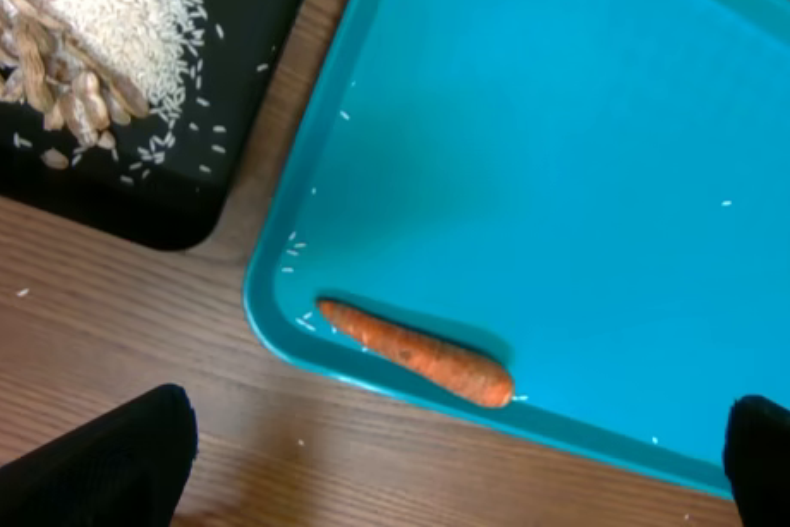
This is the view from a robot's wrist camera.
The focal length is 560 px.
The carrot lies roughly 9in from the fingertips.
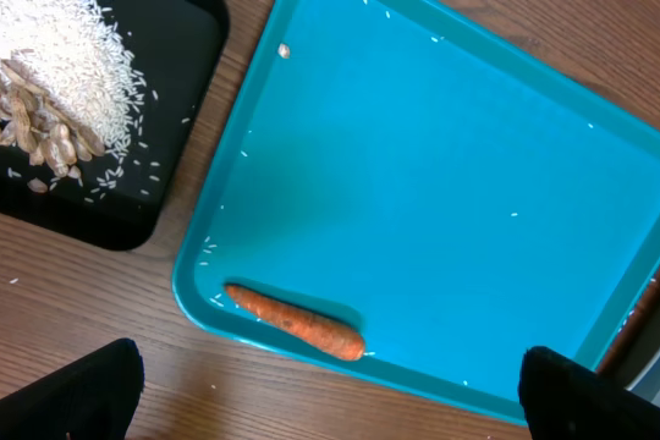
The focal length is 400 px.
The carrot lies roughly 9in from the fingertips.
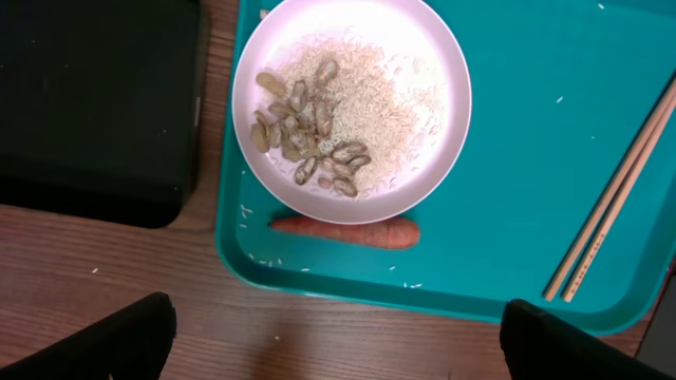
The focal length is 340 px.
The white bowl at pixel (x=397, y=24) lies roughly 10in from the fingertips.
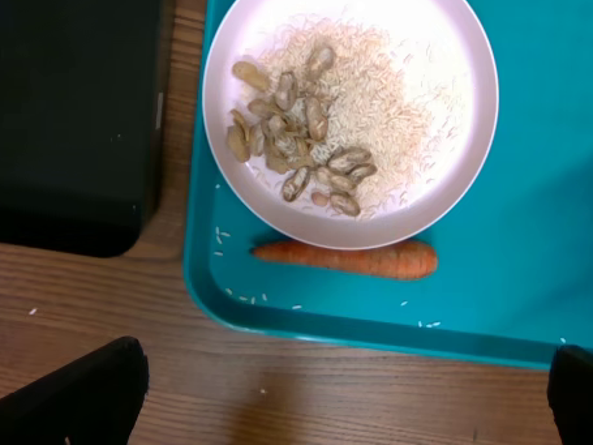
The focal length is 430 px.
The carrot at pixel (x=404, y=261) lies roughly 8in from the fingertips.
